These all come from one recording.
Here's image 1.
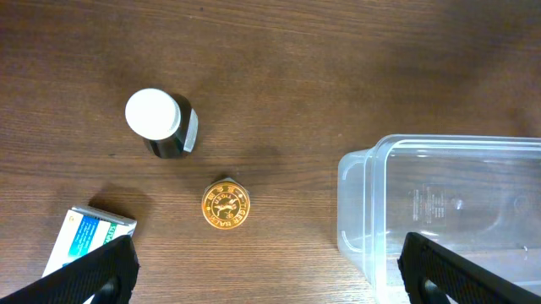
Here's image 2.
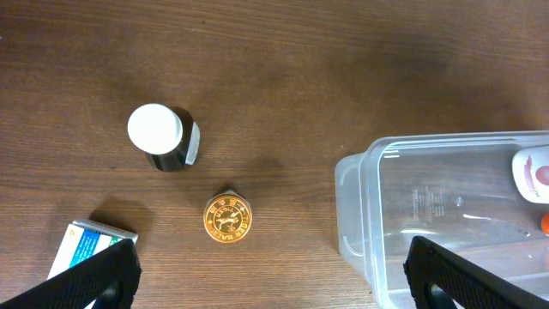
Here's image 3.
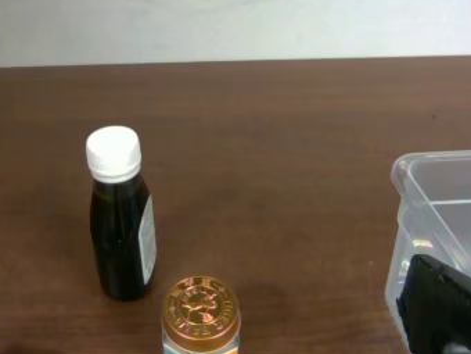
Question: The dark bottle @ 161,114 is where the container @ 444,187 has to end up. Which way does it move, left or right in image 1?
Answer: left

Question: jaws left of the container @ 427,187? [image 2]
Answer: Yep.

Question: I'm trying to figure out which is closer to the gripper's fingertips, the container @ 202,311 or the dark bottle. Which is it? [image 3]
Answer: container

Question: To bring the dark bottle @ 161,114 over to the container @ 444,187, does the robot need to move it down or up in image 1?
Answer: down

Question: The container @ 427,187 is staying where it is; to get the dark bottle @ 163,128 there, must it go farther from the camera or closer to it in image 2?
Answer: farther

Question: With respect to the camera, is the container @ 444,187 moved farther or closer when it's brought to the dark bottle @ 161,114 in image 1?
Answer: closer

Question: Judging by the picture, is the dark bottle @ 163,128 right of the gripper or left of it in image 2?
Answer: left

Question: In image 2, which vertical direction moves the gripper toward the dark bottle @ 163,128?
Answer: up

